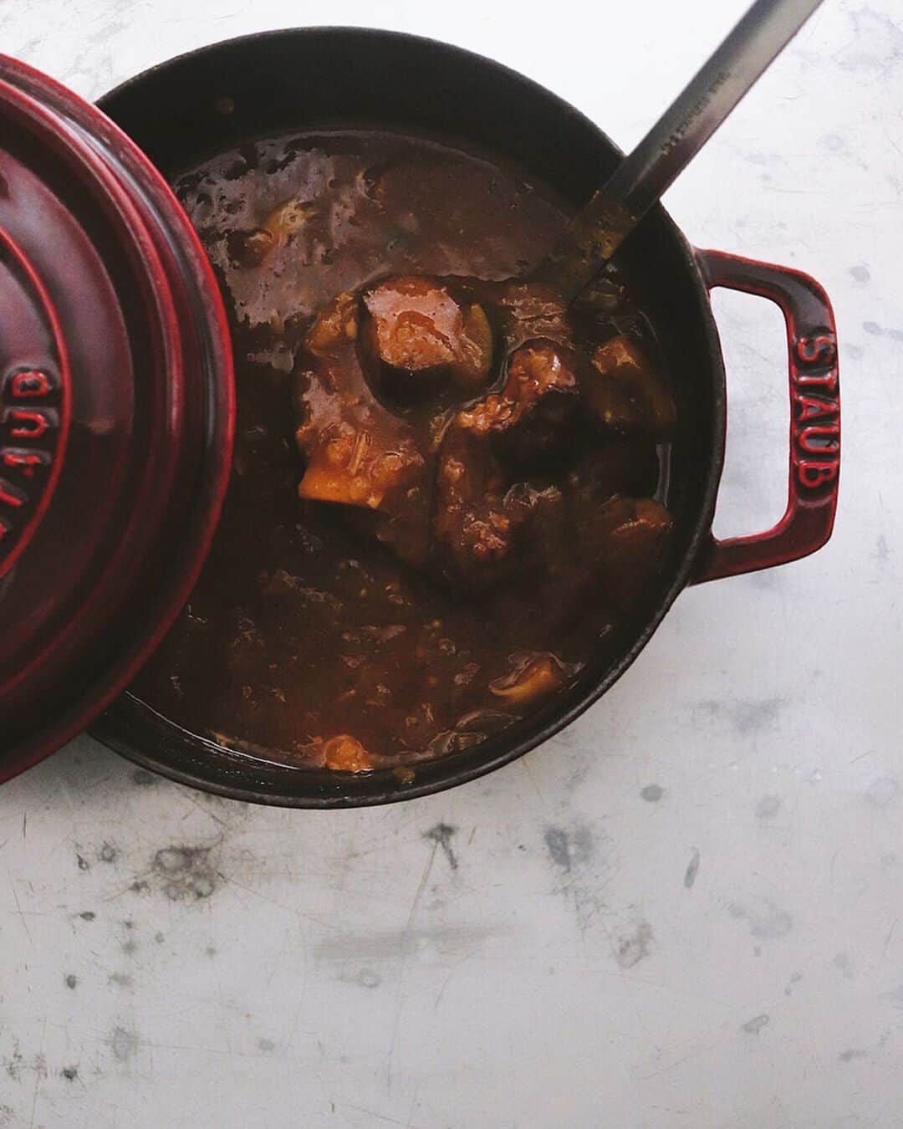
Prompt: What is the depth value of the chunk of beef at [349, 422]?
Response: 49.6 cm

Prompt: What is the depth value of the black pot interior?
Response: 52.8 cm

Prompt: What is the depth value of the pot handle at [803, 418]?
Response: 48.5 cm

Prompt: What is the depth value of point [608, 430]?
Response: 50.5 cm

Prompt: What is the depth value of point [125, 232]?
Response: 44.5 cm

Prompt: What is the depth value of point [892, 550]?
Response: 55.5 cm

